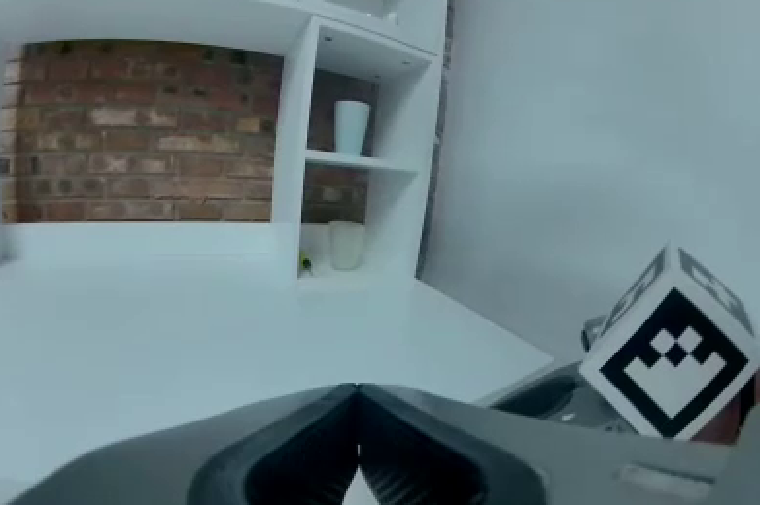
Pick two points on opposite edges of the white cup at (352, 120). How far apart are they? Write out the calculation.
Real span ≈ 11.6 cm
Opposite edges: (352, 101), (352, 154)
Span in the image = 154 - 101 = 53 px
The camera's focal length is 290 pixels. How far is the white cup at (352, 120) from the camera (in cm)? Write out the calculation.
Distance = focal length × real span / span in the image = 290 × 11.6 / 53 = 63.5 cm
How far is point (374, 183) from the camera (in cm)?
80.6
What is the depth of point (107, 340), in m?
0.298
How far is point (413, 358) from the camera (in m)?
0.368
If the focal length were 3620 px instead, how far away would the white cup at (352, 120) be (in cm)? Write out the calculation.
Distance = focal length × real span / span in the image = 3620 × 11.6 / 53 = 792.3 cm
